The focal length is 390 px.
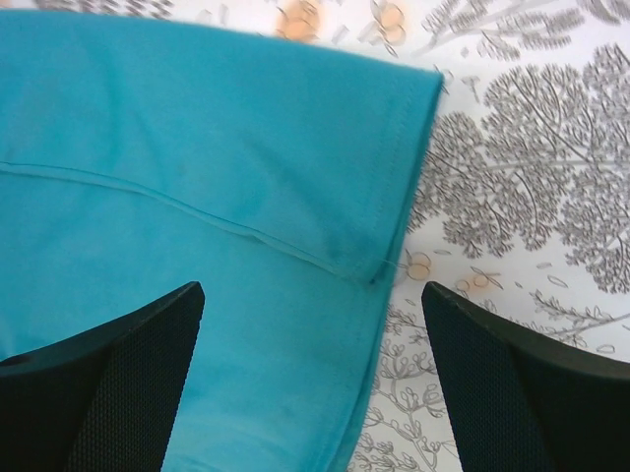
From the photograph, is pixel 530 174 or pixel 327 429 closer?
pixel 530 174

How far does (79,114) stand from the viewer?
25.0 centimetres

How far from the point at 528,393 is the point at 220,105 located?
0.197m

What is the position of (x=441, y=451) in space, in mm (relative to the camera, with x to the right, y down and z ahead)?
(73, 122, 221)

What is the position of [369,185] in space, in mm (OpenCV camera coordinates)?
(27, -28, 194)

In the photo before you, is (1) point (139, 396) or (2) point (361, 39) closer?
(1) point (139, 396)

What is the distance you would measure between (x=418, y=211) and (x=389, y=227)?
16 millimetres

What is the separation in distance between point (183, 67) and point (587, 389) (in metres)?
0.228

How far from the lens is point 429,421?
219 millimetres

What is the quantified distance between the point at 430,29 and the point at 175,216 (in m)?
0.176

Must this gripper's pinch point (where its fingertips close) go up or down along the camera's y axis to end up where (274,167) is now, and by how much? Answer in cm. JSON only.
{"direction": "up", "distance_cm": 5.9}

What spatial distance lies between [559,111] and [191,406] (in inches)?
11.36

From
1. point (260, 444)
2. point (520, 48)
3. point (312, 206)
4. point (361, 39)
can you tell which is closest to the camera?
point (520, 48)

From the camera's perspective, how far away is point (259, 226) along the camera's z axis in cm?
22.4

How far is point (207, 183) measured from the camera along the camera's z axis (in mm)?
229

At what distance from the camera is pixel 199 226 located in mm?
239

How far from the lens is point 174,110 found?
0.224 meters

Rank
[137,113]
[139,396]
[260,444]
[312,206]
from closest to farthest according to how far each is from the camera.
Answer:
[139,396] → [312,206] → [137,113] → [260,444]

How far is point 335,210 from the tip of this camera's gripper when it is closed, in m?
0.066

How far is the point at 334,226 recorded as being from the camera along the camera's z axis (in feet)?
0.679

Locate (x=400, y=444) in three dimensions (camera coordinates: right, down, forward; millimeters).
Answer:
(51, 123, 230)

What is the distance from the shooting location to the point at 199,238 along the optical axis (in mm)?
241

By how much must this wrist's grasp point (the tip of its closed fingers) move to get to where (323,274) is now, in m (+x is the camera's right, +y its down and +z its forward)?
(0.006, 0.000, 0.068)

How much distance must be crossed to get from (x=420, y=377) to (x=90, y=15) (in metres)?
0.284

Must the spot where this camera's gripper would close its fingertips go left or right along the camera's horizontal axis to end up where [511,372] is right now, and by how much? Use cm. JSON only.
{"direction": "right", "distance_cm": 4.3}

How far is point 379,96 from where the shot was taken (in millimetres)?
182
